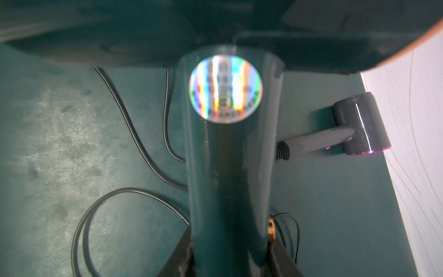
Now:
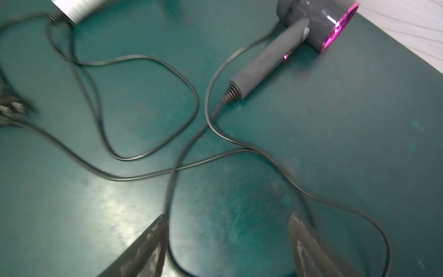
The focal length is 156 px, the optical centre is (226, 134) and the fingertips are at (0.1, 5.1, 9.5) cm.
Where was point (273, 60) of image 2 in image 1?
[320, 145]
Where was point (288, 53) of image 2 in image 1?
[330, 146]
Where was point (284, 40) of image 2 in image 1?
[333, 135]
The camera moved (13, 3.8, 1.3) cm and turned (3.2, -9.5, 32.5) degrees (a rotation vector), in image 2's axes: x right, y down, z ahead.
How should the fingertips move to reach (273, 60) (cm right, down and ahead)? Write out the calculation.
Same point in image 1: (320, 145)
Lens distortion: small
Without the rotation = (320, 145) rotated by (-3.2, 9.5, -32.5) degrees = (350, 89)
Shift in x = 350 - 273 = 77 px
Pixels from centre = 350 - 226 = 124 px
Depth = (focal length * move right - pixels from centre * move ahead) / shift = (156 * 13 - 124 * 1.3) / 77 = (2028 - 161.2) / 77 = 1866.8 / 77 = 24.2 cm
Right of the camera ≈ 7.2 cm
Down from the camera ≈ -10.8 cm
Offset = (right, down, depth) - fingertips = (7.2, -10.8, 24.2) - (0.1, 5.1, 9.5) = (7.1, -15.9, 14.7) cm
Between the fingers? no
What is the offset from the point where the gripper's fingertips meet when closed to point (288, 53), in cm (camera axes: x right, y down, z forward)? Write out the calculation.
Same point in image 1: (330, 146)
Lens distortion: small
Without the rotation = (330, 146) rotated by (-3.2, 9.5, -32.5) degrees = (361, 83)
Shift in x = 361 - 288 = 73 px
Pixels from centre = 361 - 226 = 135 px
Depth = (focal length * move right - pixels from centre * move ahead) / shift = (156 * 13 - 135 * 1.3) / 73 = (2028 - 175.5) / 73 = 1852.5 / 73 = 25.4 cm
Right of the camera ≈ 10.1 cm
Down from the camera ≈ -12.3 cm
Offset = (right, down, depth) - fingertips = (10.1, -12.3, 25.4) - (0.1, 5.1, 9.5) = (10.0, -17.4, 15.9) cm
Between the fingers? no
